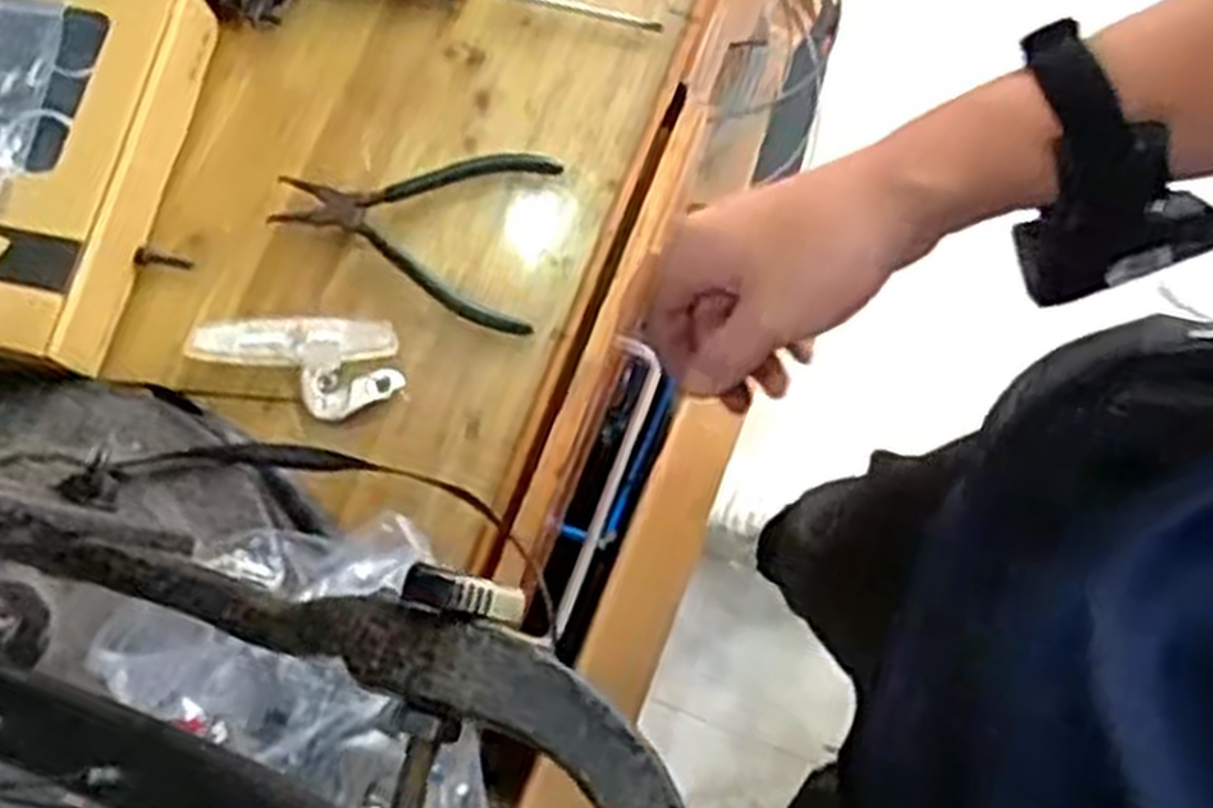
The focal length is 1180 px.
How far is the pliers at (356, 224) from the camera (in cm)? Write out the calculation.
Edges: (268, 220), (565, 170)
Actual span across the view ≈ 16.8 cm
Span in pixels = sqrt((565 - 268)^2 + (220 - 170)^2) = 301 px
Distance from the camera = focal length * actual span / span in pixels = 1180 * 16.8 / 301 = 65.9 cm
